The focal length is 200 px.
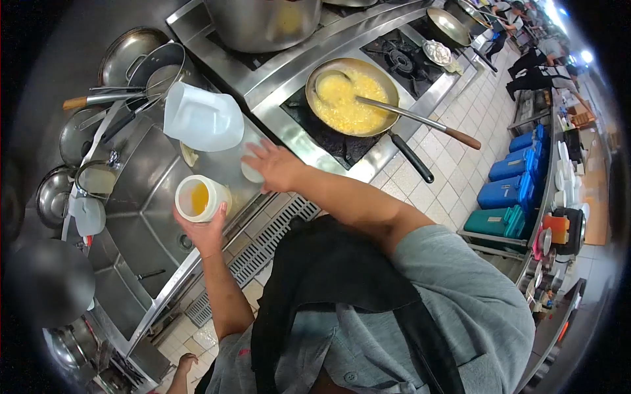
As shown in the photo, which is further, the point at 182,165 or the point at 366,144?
the point at 182,165

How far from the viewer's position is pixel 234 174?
0.561 metres

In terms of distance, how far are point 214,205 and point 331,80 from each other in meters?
0.490

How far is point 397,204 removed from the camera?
303 millimetres

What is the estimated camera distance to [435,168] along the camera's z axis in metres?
1.417

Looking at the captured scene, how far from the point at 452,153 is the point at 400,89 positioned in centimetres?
125.0

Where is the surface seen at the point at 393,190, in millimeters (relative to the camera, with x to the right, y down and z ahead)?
(575, -51, 1424)

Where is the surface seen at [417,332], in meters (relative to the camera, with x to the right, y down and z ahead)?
(0.091, 0.120, 0.133)

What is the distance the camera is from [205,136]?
1.326ft

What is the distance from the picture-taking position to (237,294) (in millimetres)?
392

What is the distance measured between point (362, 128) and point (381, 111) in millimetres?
92

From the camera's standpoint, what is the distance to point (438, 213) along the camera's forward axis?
4.621 feet

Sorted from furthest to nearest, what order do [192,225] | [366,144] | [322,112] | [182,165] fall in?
[182,165] > [366,144] > [322,112] > [192,225]

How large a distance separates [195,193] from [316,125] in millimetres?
401

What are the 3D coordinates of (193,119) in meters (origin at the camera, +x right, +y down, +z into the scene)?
(-0.257, -0.165, 0.349)

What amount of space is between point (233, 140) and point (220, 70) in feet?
0.777

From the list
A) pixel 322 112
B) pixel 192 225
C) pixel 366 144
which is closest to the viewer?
pixel 192 225

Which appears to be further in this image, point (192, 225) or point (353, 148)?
point (353, 148)

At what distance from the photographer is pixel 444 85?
67.5 centimetres

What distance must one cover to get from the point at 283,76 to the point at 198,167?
39.1cm

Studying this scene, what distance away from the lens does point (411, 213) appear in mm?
290

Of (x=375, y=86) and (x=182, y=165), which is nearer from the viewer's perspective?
(x=375, y=86)

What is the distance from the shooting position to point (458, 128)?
148.0cm
